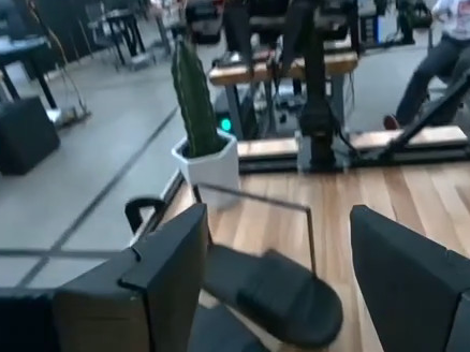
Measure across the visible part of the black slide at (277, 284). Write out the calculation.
Physical size ≈ 9.6 cm
Endpoints: (253, 322), (293, 260)
Apparent size = √((293 − 253)² + (322 − 260)²) = 74 px
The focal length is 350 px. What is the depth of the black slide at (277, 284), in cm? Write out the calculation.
Depth = focal length × physical size ÷ apparent size = 350 × 9.6 ÷ 74 = 45.4 cm
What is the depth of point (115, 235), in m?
2.24
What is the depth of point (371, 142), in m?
0.94
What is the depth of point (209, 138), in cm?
75.0
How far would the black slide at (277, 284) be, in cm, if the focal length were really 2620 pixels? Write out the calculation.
Depth = focal length × physical size ÷ apparent size = 2620 × 9.6 ÷ 74 = 339.9 cm
